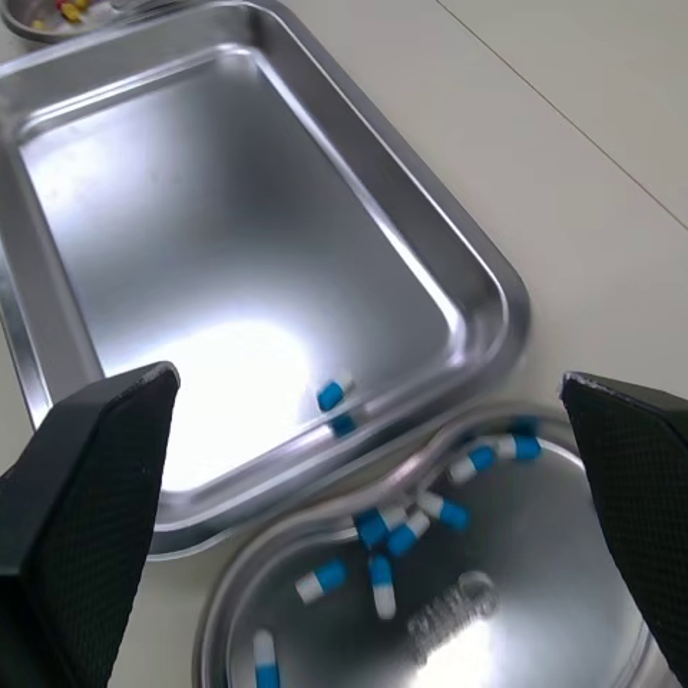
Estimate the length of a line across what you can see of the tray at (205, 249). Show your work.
Physical span ≈ 21.3 cm
Opposite edges: (15, 363), (398, 135)
Span in the image = √((398 - 15)² + (363 - 135)²) = 446 px
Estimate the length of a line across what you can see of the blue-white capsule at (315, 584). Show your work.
Physical span ≈ 2.0 cm
Opposite edges: (298, 594), (345, 568)
Span in the image = √((345 - 298)² + (594 - 568)²) = 54 px
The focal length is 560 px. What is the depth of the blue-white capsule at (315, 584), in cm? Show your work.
Distance = focal length · physical span / span in the image = 560 · 2.0 / 54 = 20.7 cm
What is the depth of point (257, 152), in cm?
32.2
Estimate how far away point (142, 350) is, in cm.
26.7
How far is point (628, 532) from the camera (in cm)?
8.1
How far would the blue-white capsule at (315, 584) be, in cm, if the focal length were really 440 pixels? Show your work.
Distance = focal length · physical span / span in the image = 440 · 2.0 / 54 = 16.3 cm
